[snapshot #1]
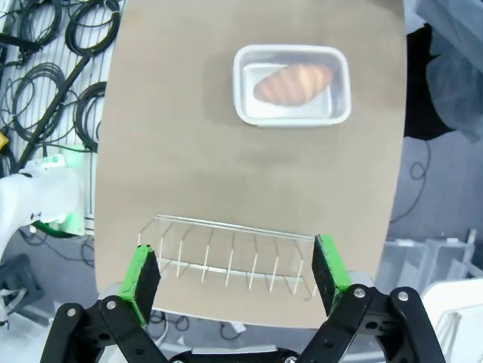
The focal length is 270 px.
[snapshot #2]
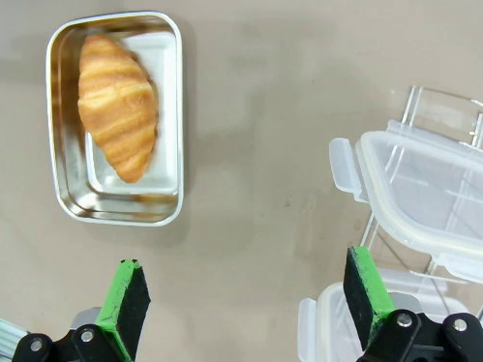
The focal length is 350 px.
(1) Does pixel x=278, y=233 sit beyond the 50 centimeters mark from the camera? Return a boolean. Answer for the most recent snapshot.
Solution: False
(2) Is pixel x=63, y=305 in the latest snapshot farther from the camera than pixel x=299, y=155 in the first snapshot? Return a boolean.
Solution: False
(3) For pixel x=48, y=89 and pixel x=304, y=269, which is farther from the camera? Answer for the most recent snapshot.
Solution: Pixel x=304, y=269.
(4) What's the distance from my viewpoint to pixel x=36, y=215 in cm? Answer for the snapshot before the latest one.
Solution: 51.2 centimeters.
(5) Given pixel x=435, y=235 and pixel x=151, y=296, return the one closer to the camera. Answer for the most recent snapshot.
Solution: Pixel x=435, y=235.
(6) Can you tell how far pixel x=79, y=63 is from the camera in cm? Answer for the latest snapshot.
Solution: 32.2 centimeters.
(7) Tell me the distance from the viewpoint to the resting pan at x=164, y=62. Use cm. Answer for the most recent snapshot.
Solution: 32.3 centimeters.
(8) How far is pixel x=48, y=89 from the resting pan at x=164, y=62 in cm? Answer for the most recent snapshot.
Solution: 12.2 centimeters.
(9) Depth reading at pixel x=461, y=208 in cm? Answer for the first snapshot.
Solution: 134.7 centimeters.
